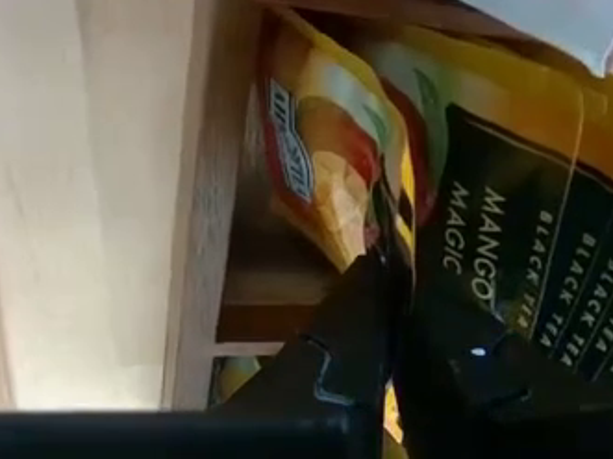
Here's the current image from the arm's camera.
Q1. camera to point (x=191, y=443) distance pls
Reply in plain English.
A1. Looks like 0.035m.

Q2. Quick one: point (x=576, y=191) or point (x=47, y=263), which is farther out from the camera? Reply in plain English.
A2. Point (x=47, y=263), I'd say.

Q3. Out of the yellow-orange tea sachet at (x=328, y=167) and point (x=300, y=387), which one is the farther away? Reply in plain English.
A3. Probably the yellow-orange tea sachet at (x=328, y=167).

Q4. Tell me which of point (x=71, y=441) and point (x=312, y=123) is more distant from the lens. Reply in plain English.
A4. I'd go with point (x=312, y=123).

